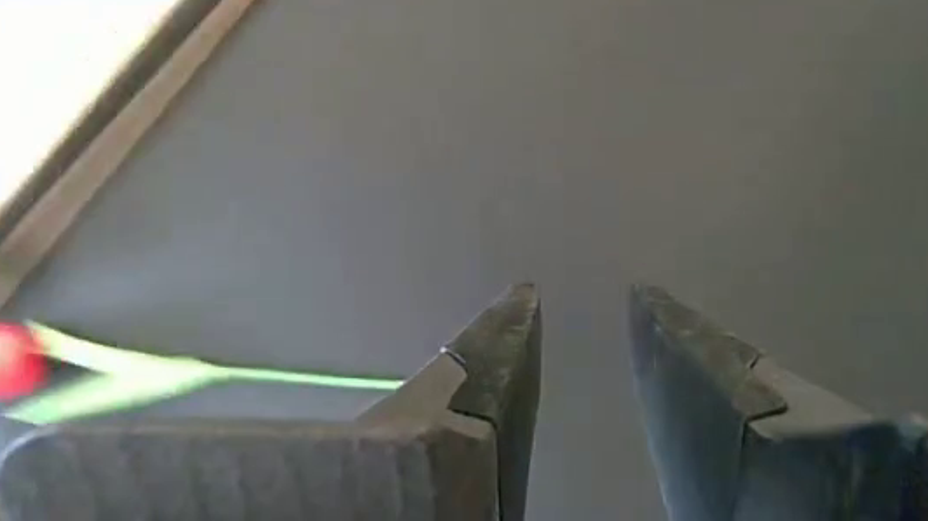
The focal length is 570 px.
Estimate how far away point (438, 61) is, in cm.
39.1
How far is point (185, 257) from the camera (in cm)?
37.2
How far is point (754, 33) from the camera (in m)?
0.388
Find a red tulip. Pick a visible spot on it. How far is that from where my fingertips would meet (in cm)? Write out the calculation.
Where the fingertips would meet: pixel (591, 311), depth: about 11.0 cm
Red tulip: pixel (9, 352), depth: about 35.5 cm
Forward = object depth - fingertip depth = 35.5 - 11.0 = 24.5 cm
Right of the fingertips: about -34.6 cm
Down from the fingertips: about 7.0 cm
Straight-line distance = sqrt(forward^2 + right^2 + down^2) = sqrt(24.5^2 + (-34.6)^2 + 7.0^2) = 43.0 cm
